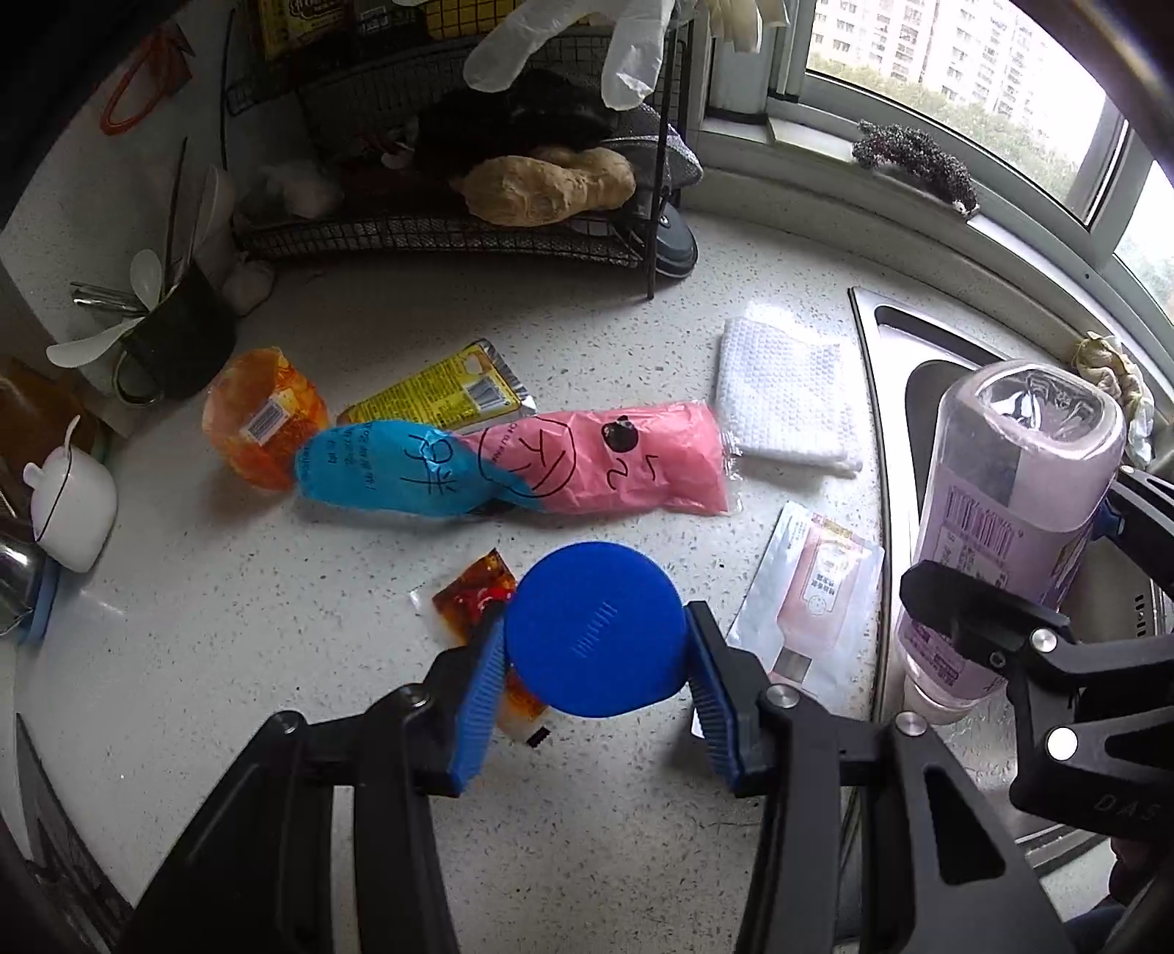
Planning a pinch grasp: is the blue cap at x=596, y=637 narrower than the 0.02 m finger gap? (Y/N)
N.
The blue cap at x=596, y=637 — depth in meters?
0.101
